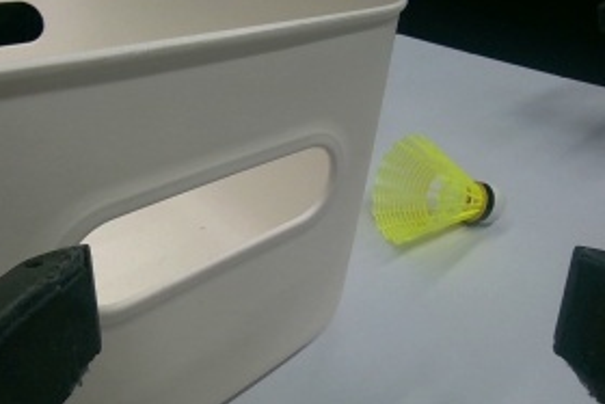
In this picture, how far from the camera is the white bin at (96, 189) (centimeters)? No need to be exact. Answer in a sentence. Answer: The camera is separated from the white bin at (96, 189) by 10 centimeters.
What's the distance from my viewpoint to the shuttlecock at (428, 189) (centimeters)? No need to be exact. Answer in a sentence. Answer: In camera coordinates, the shuttlecock at (428, 189) has a depth of 29 centimeters.
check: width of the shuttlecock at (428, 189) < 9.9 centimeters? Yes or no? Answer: Yes
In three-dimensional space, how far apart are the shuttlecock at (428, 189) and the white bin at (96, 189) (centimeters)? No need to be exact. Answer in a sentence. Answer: The Euclidean distance from the shuttlecock at (428, 189) to the white bin at (96, 189) measures 23 centimeters.
